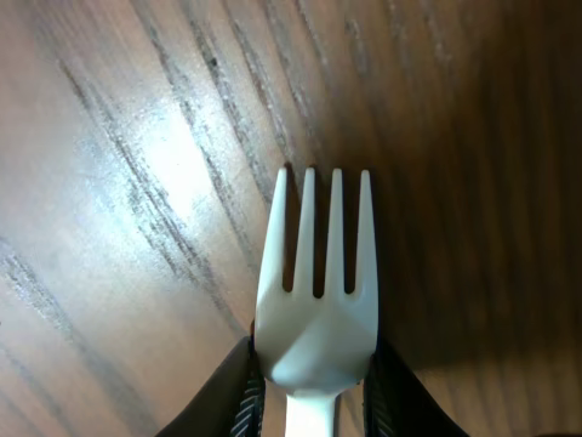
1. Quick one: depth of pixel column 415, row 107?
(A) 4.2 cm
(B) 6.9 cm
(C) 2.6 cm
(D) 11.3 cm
B
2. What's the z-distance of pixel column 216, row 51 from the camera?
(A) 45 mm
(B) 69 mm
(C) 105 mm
B
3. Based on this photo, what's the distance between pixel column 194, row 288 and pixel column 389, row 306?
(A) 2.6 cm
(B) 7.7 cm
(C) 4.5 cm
C
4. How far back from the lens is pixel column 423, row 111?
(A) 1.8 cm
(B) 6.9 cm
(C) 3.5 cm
B
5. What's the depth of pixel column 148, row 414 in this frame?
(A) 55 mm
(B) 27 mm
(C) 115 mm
C
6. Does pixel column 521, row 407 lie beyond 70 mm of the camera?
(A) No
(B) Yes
B
